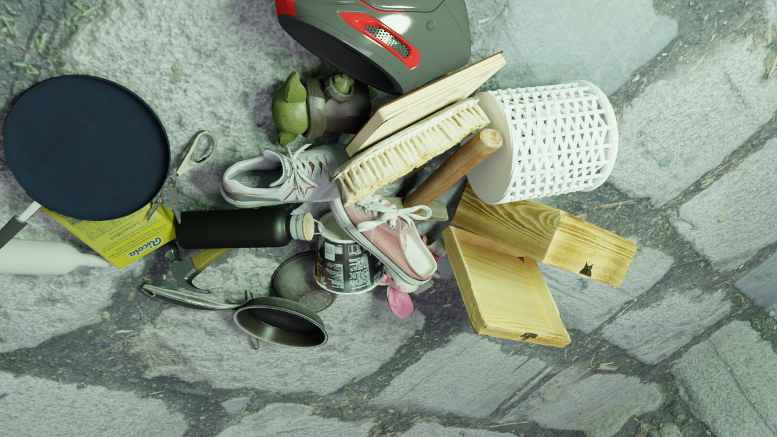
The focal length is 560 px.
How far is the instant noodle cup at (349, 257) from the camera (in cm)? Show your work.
Edges: (331, 212), (331, 292)
Real span parallel to the image plane ≈ 14.5 cm
Span in the image = 292 - 212 = 80 px
Depth = focal length * real span / span in the image = 560 * 14.5 / 80 = 101.5 cm
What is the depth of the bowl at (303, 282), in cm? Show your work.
Edges: (291, 256), (319, 312)
Real span parallel to the image plane ≈ 12.3 cm
Span in the image = sqrt((319 - 291)^2 + (312 - 256)^2) = 63 px
Depth = focal length * real span / span in the image = 560 * 12.3 / 63 = 109.3 cm
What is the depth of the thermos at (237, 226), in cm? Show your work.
Edges: (175, 233), (314, 223)
Real span parallel to the image plane ≈ 21.6 cm
Span in the image = sqrt((314 - 175)^2 + (233 - 223)^2) = 139 px
Depth = focal length * real span / span in the image = 560 * 21.6 / 139 = 87.0 cm
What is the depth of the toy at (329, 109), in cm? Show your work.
Edges: (271, 109), (370, 109)
Real span parallel to the image plane ≈ 14.5 cm
Span in the image = 370 - 271 = 99 px
Depth = focal length * real span / span in the image = 560 * 14.5 / 99 = 82.0 cm
